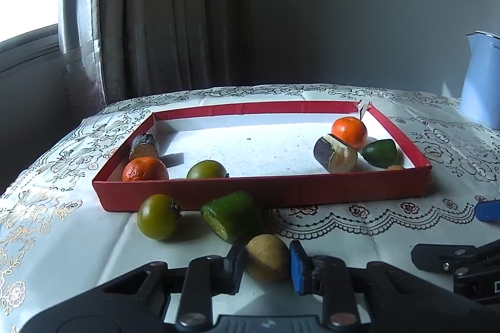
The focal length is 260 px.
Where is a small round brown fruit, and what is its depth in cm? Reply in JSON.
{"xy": [268, 257], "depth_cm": 13.5}
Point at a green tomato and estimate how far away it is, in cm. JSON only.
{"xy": [157, 217], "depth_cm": 16.8}
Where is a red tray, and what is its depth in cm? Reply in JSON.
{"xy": [261, 193], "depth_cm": 19.8}
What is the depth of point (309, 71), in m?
1.147
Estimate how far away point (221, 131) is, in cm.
33.7
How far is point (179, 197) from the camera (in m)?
0.195
